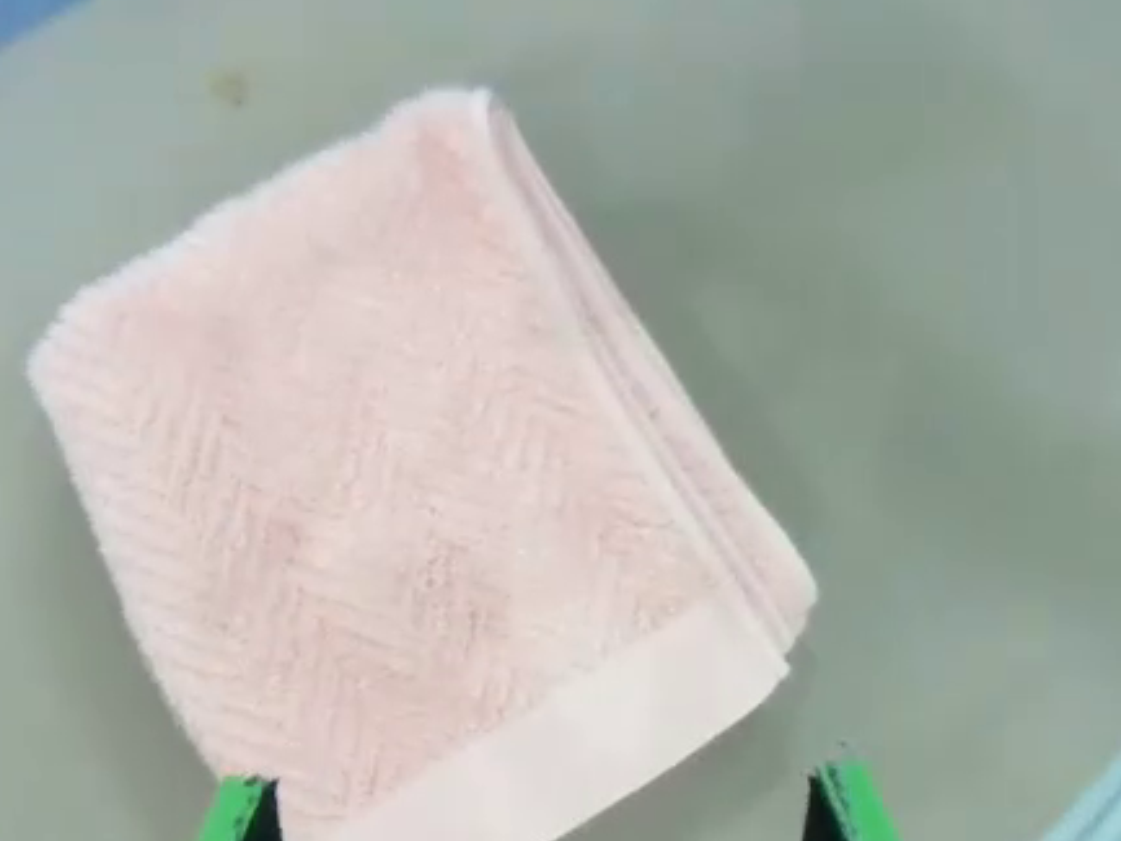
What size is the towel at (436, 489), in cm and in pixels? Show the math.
Real size ≈ 20.8 cm
Opposite edges: (152, 671), (656, 350)
Apparent size = √((656 − 152)² + (671 − 350)²) = 598 px
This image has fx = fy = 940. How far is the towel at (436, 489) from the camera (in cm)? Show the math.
Distance = focal length × real size ÷ apparent size = 940 × 20.8 ÷ 598 = 32.7 cm
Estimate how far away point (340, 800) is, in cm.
28.8
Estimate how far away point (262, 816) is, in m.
0.129
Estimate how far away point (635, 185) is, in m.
0.405
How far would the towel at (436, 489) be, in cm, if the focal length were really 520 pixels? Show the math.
Distance = focal length × real size ÷ apparent size = 520 × 20.8 ÷ 598 = 18.1 cm
